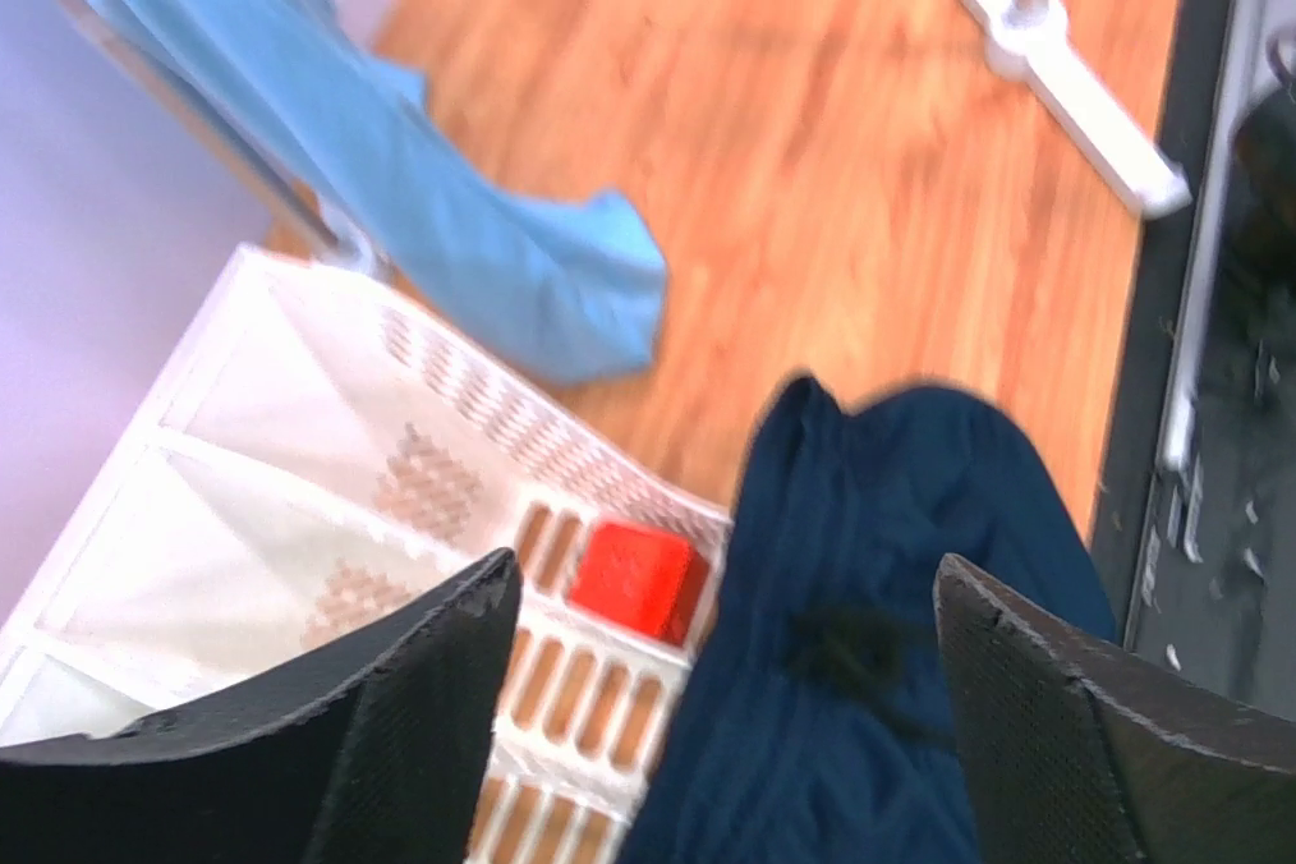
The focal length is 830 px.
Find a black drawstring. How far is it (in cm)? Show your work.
Location: (851, 640)
Endpoints: (867, 708), (897, 619)
Apparent size = √((897 - 867)² + (708 - 619)²) = 94 px
Real size ≈ 4.4 cm
Depth = focal length × real size / apparent size = 830 × 4.4 / 94 = 38.9 cm
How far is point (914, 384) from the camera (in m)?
0.521
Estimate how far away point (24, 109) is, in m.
0.551
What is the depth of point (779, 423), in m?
0.460
